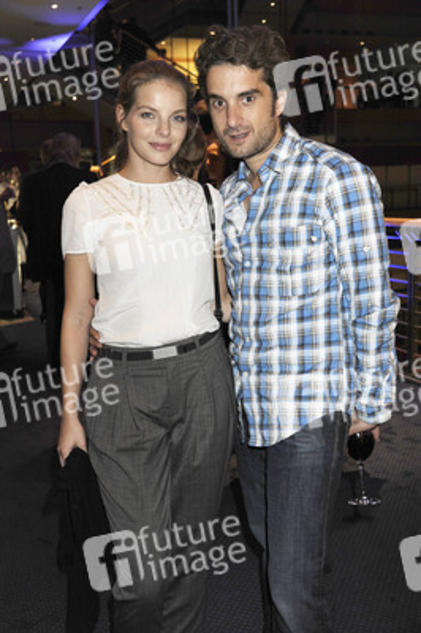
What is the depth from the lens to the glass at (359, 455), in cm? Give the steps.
Opposite edges: (358, 433), (365, 507)
Real size across the line of sight ~ 17.2 cm
Size in pixels = sqrt((365 - 358)**2 + (507 - 433)**2) = 74 px
Focal length ~ 700 px
Depth = focal length * real size / size in pixels = 700 * 17.2 / 74 = 162.7 cm
